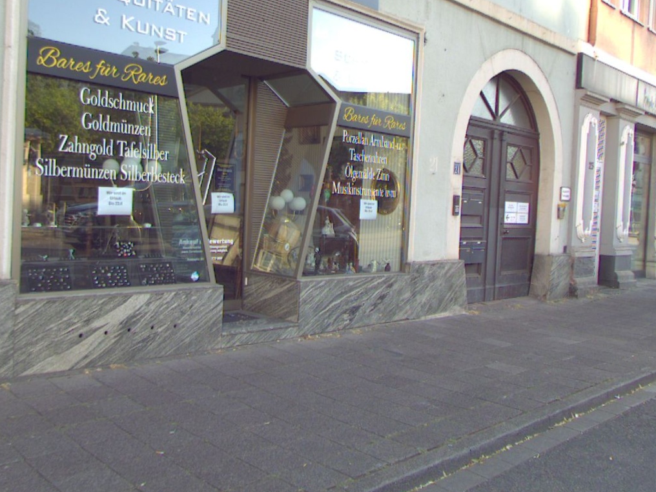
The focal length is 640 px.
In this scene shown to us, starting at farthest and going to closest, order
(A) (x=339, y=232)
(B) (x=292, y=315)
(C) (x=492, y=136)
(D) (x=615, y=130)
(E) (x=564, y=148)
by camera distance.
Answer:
(D) (x=615, y=130)
(E) (x=564, y=148)
(C) (x=492, y=136)
(A) (x=339, y=232)
(B) (x=292, y=315)

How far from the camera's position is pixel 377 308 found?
23.6 ft

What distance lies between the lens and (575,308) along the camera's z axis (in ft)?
31.2

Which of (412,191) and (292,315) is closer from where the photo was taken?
(292,315)

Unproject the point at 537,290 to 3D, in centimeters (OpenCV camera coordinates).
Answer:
(325, 66, 1046)

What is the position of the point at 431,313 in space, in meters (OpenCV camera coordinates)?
(1.25, 0.79, 8.01)

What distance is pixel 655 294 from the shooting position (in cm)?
1105

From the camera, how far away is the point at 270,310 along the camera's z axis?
666 cm

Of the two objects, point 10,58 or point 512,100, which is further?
point 512,100

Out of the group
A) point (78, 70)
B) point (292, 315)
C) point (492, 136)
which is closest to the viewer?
point (78, 70)

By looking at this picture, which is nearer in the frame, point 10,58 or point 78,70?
point 10,58

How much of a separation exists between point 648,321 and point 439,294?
2875 millimetres

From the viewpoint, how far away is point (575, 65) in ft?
34.6

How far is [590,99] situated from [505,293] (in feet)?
11.5

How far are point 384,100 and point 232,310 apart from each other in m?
3.17

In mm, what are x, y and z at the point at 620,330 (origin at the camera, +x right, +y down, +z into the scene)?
(3422, 952, 8008)

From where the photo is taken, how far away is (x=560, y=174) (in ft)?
34.4

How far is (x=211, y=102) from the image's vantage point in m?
11.7

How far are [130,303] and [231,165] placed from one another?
2294 mm

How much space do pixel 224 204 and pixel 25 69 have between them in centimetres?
275

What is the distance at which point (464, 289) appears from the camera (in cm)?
845

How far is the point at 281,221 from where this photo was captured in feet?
24.6

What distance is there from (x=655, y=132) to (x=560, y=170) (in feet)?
15.9
